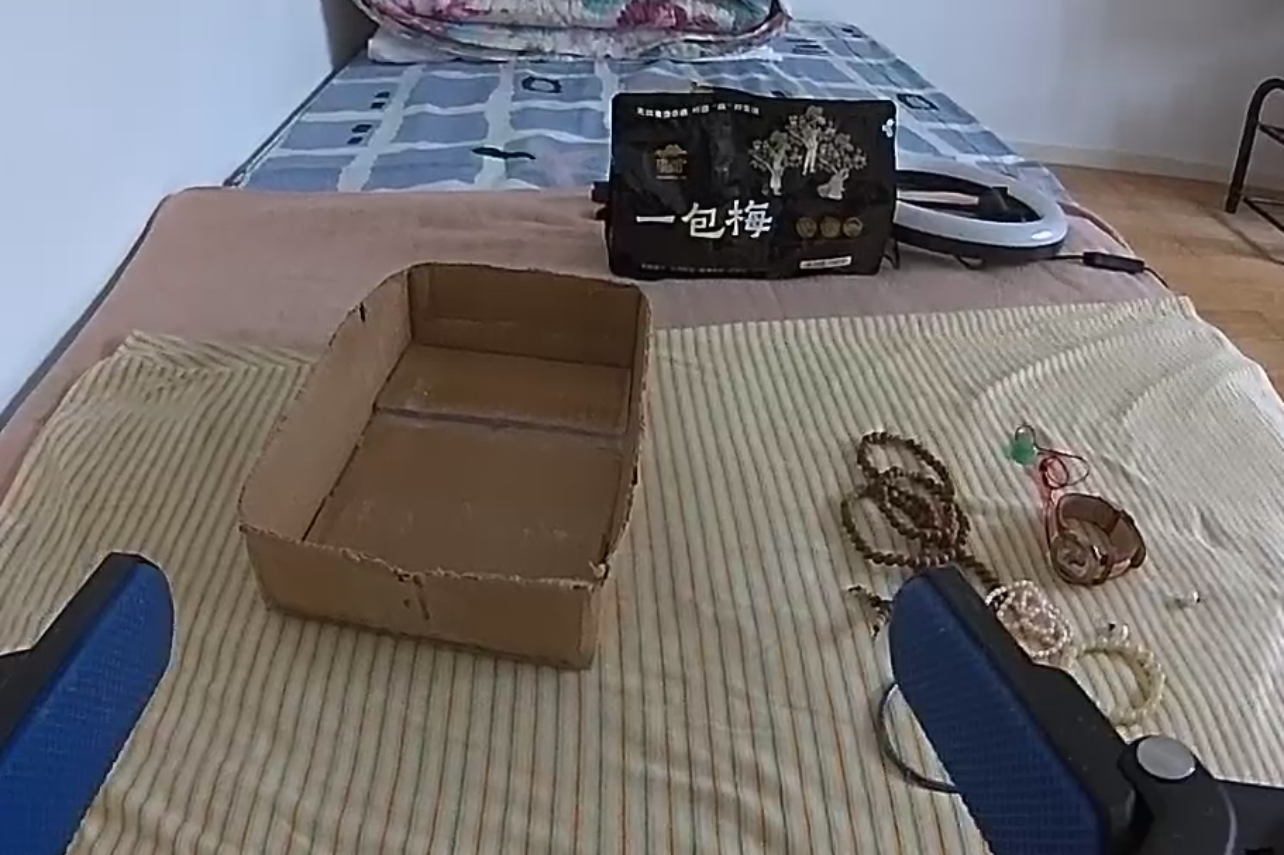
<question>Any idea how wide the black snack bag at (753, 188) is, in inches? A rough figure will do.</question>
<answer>6 in wide.</answer>
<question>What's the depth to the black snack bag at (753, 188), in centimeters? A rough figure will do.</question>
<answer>67 cm or so.</answer>
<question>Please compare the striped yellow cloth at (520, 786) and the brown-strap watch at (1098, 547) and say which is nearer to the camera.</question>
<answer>The closer one is the striped yellow cloth.</answer>
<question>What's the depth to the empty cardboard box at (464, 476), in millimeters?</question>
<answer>That's 480 mm.</answer>
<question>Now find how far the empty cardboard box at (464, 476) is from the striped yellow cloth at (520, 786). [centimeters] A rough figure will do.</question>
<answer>About 19 cm.</answer>
